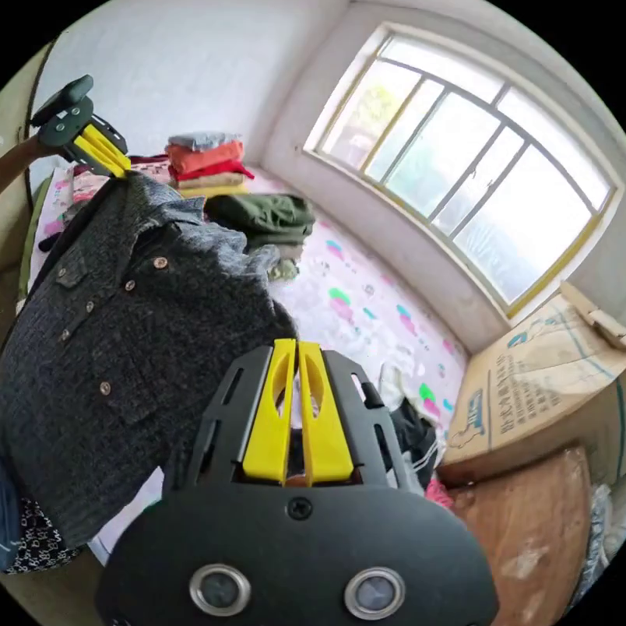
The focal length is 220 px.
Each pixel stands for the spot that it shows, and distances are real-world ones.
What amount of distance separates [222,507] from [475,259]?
107.00 inches

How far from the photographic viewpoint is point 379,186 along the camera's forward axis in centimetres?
228.2

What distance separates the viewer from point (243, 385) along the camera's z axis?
8.1cm

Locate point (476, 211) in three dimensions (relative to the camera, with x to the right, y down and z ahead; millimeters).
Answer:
(1691, -1088, 1815)

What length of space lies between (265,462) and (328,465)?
1.9cm

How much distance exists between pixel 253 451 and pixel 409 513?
49 millimetres

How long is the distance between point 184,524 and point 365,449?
0.056 meters

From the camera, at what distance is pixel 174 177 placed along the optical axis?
82.8cm

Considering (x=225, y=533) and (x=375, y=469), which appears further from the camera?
(x=375, y=469)

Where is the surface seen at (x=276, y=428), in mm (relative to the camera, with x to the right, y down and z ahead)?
(-12, 38, 66)

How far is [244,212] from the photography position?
0.721m

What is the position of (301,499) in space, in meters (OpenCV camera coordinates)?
(-0.002, 0.045, 0.042)

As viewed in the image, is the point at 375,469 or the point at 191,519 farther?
the point at 375,469

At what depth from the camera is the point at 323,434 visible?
65mm

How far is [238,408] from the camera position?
0.233 feet

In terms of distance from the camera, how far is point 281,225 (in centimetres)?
82.7

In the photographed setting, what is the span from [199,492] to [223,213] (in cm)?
88.2

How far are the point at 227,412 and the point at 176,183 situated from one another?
1.218m

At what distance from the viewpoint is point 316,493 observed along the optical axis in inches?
1.69

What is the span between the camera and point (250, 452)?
0.057 meters

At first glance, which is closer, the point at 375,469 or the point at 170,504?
the point at 170,504
